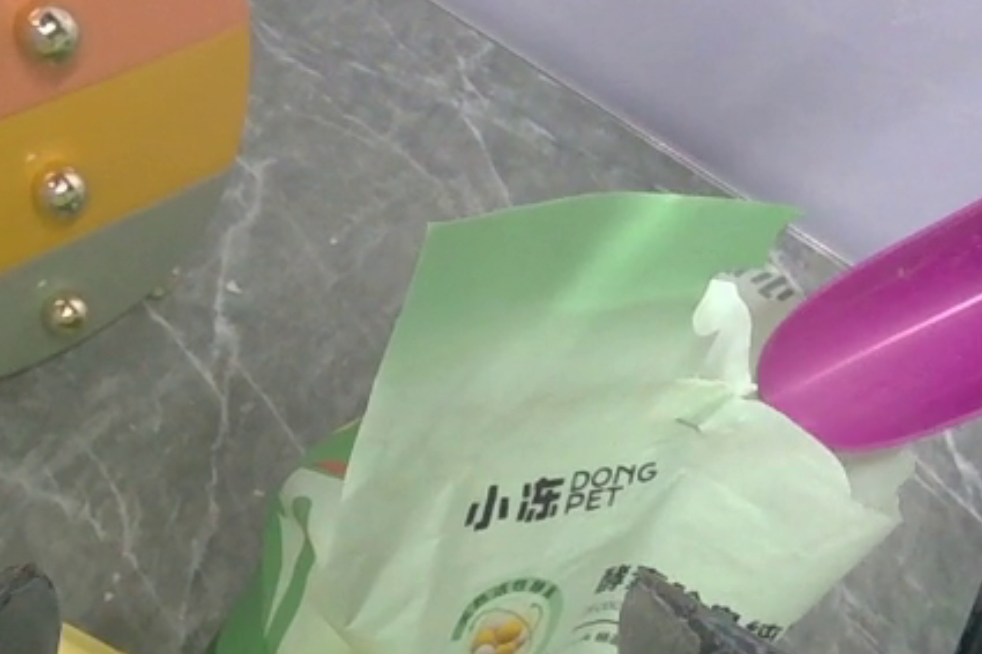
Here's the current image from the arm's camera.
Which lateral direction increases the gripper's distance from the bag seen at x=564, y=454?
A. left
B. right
A
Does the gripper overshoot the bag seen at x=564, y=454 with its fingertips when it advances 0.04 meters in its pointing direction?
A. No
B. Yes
A
